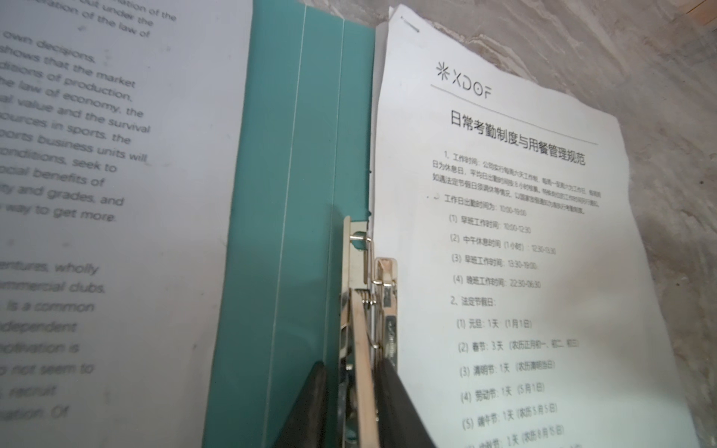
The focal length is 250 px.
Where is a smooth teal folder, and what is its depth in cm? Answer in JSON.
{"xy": [310, 155], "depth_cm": 11.5}
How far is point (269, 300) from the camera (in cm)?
9.7
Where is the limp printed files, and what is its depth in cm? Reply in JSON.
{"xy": [524, 271], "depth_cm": 14.1}
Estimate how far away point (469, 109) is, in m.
0.15
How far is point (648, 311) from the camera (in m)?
0.18
